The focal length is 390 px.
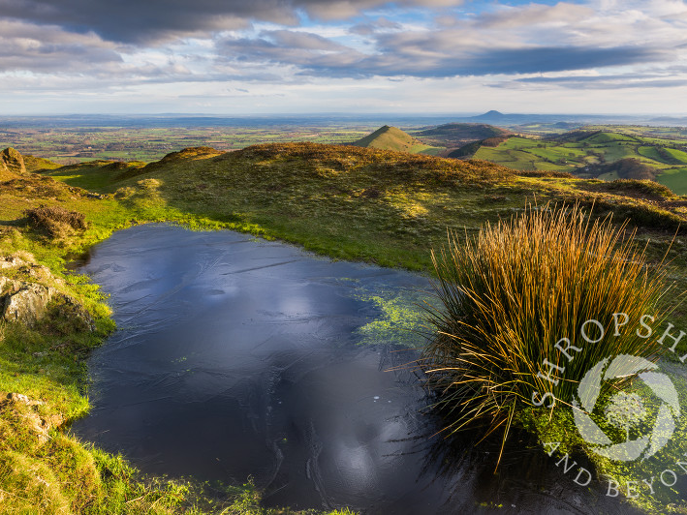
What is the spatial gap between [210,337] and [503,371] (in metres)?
8.56

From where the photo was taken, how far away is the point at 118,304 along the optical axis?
14143mm

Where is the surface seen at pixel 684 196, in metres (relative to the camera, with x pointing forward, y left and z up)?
(24.41, -21.80, 3.88)

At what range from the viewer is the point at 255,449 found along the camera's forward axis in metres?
7.83

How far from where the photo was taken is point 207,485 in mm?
6928

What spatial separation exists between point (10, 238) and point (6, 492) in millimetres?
18286

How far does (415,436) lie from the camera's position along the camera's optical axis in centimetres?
818

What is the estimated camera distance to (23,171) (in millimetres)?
42224

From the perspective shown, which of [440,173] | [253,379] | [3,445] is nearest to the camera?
[3,445]

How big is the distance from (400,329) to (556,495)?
21.1ft

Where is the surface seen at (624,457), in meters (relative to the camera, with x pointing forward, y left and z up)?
(7.19, -5.27, -3.75)

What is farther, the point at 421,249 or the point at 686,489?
the point at 421,249

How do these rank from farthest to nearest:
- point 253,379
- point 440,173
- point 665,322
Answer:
point 440,173, point 665,322, point 253,379

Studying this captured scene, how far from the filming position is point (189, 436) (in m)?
8.20

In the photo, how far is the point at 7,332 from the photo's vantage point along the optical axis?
33.2ft

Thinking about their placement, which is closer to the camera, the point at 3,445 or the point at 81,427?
the point at 3,445

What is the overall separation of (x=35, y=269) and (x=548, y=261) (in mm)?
15117

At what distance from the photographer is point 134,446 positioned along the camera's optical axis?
7841 mm

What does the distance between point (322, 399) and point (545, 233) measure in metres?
6.25

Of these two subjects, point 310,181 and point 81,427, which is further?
point 310,181

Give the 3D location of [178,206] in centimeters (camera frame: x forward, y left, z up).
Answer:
(2911, 1222, 379)

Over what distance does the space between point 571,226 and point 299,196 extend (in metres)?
23.9

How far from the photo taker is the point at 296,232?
76.7 feet
